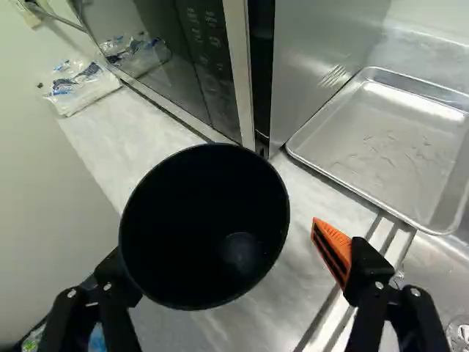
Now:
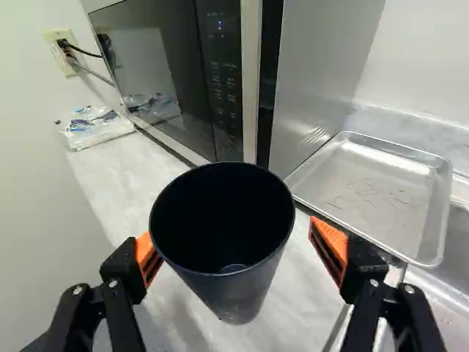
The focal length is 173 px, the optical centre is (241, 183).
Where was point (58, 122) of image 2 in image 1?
[40, 85]
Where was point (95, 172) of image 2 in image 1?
[90, 140]
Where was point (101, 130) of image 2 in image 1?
[86, 90]
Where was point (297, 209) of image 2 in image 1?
[302, 171]
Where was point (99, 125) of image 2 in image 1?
[82, 84]
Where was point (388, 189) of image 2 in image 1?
[412, 142]
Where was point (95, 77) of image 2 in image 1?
[62, 23]
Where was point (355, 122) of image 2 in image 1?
[385, 54]
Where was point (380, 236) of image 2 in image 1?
[393, 199]
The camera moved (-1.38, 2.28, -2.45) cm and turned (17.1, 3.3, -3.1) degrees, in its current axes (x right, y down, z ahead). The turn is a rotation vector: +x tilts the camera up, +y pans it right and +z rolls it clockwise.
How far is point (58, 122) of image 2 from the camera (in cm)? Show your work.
Same point in image 1: (40, 85)
Lens distortion: too large to triangulate
Depth by eye ≈ 46.9 cm
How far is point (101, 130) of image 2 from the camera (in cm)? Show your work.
Same point in image 1: (86, 90)
Lens distortion: too large to triangulate
Depth by eye ≈ 45.3 cm
